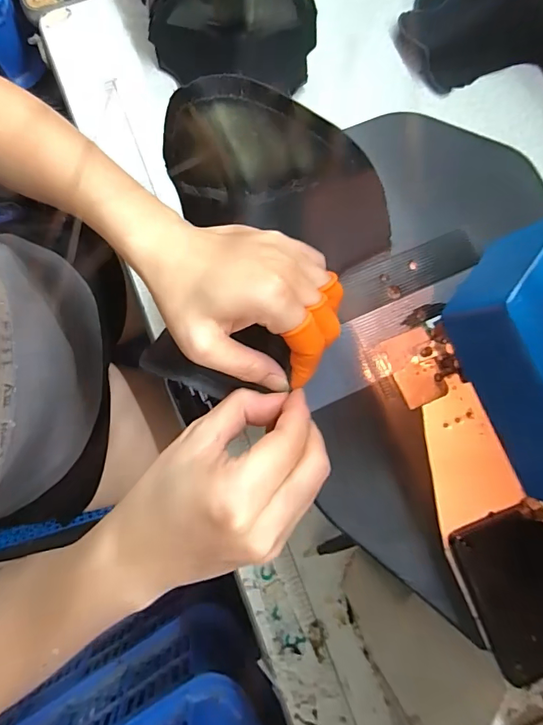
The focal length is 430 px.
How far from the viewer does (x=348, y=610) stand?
471 millimetres

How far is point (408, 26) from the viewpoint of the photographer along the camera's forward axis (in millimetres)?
451

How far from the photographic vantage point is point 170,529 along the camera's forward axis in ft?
0.699

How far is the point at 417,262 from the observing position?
0.287 meters

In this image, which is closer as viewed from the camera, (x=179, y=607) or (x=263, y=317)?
(x=263, y=317)

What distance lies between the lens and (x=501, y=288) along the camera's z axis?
7.06 inches

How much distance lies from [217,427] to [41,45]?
1.649 ft

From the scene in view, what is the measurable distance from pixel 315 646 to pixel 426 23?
65.8cm

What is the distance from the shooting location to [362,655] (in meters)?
0.473

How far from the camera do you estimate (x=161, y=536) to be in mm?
216

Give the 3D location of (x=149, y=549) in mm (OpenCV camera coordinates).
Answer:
(-61, 82, 221)

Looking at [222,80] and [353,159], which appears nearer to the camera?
[222,80]

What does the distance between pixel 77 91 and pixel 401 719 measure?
69.1cm

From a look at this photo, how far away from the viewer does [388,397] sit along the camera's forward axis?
0.287 meters

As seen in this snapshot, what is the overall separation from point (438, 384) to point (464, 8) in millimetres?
460

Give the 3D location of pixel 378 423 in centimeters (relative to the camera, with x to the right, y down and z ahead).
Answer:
(6.0, 2.9, 28.6)

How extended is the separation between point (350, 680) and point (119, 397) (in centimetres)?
36.0

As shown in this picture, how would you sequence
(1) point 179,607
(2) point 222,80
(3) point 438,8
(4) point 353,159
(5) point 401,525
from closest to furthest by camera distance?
(2) point 222,80 → (4) point 353,159 → (5) point 401,525 → (3) point 438,8 → (1) point 179,607

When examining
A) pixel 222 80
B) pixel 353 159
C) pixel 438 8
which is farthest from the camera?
pixel 438 8

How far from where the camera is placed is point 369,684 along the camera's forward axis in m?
0.475

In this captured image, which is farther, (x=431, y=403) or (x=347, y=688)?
(x=347, y=688)

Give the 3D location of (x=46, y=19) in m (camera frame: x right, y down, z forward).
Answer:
(-0.262, -0.400, 0.387)

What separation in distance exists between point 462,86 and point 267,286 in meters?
0.441
